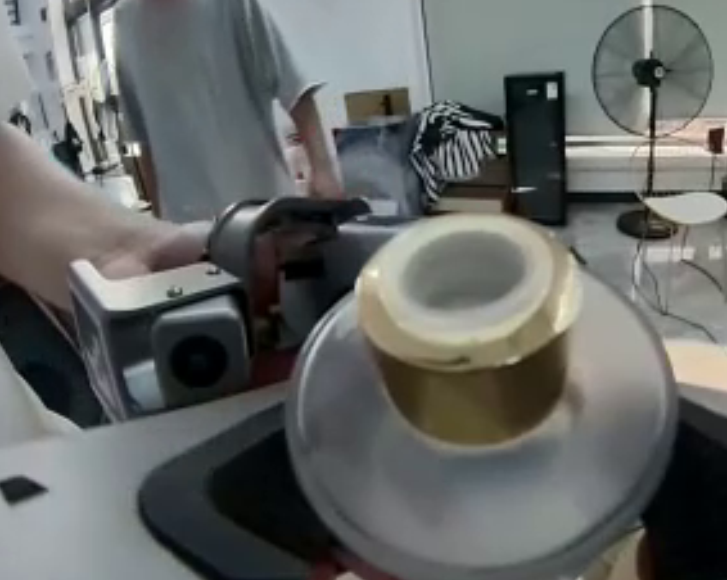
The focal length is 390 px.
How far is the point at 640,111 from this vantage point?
187.2 centimetres

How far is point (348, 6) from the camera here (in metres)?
2.792

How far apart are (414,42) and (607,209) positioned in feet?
6.915

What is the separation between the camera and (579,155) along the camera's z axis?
2.599 meters

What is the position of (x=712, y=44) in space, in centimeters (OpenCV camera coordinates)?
(250.8, -173.7, 168.3)

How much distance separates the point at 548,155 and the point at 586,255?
747 mm

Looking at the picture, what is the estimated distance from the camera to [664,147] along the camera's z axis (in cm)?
229.5

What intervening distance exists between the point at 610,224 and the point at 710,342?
4.345 feet

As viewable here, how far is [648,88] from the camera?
67.13 inches

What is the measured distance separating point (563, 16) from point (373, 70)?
5.464ft

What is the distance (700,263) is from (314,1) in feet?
12.046

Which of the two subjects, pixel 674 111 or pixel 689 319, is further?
pixel 674 111

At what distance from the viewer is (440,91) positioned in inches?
117.51

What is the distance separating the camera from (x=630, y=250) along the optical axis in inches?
81.03

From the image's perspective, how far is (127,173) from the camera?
4455mm

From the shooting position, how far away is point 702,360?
1249 mm

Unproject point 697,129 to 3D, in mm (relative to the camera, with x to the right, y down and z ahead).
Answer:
(2580, -1172, 2100)

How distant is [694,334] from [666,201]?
0.683m

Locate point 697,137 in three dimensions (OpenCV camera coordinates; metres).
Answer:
(2.602, -1.118, 2.135)
